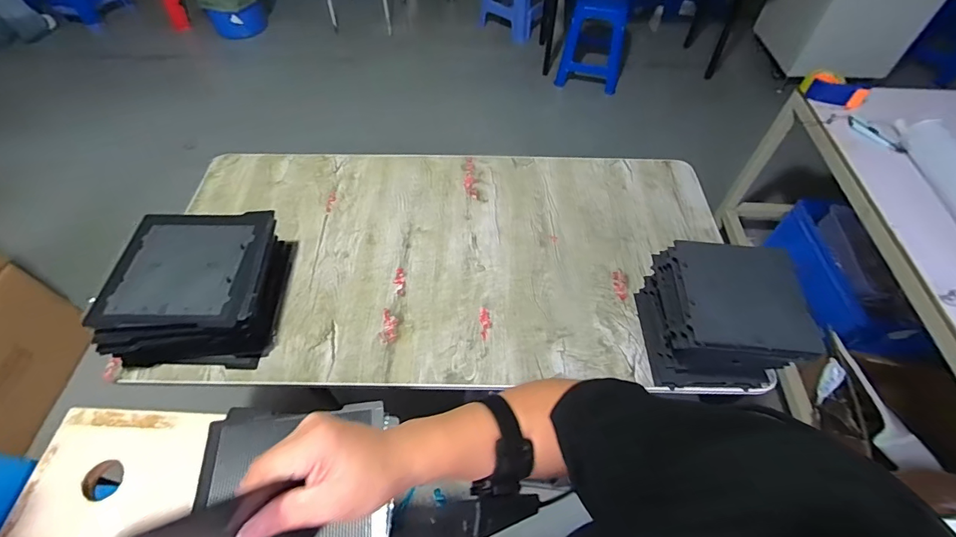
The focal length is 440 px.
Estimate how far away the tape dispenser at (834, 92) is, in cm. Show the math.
Opposite edges: (801, 81), (866, 99)
Real size ≈ 21.4 cm
Size in the image = √((866 - 801)² + (99 - 81)²) = 67 px
Distance = focal length · real size / size in the image = 440 · 21.4 / 67 = 140.5 cm
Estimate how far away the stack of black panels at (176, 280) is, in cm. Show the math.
Opposite edges: (84, 315), (280, 315)
Real size ≈ 35.1 cm
Size in the image = 280 - 84 = 196 px
Distance = focal length · real size / size in the image = 440 · 35.1 / 196 = 78.8 cm
